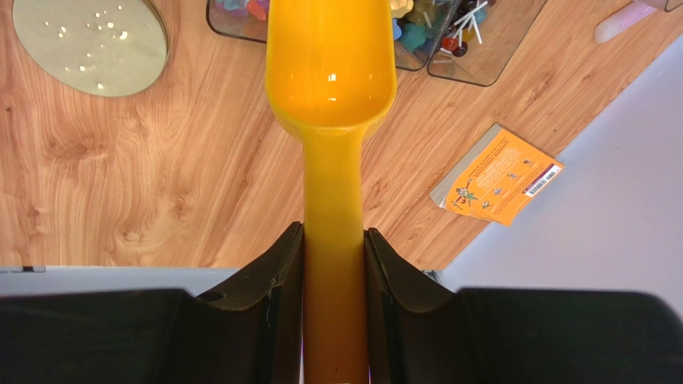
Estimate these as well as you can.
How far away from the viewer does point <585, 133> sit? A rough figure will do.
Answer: Roughly 510 millimeters.
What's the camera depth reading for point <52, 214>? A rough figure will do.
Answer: Roughly 315 millimeters.
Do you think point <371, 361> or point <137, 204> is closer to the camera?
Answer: Point <371, 361>.
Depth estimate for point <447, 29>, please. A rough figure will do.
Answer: Roughly 297 millimeters.
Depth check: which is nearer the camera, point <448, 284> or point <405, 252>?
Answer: Point <405, 252>.
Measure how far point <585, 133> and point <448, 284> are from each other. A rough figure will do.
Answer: Roughly 366 millimeters.
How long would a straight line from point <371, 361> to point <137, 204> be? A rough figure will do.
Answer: Roughly 318 millimeters.
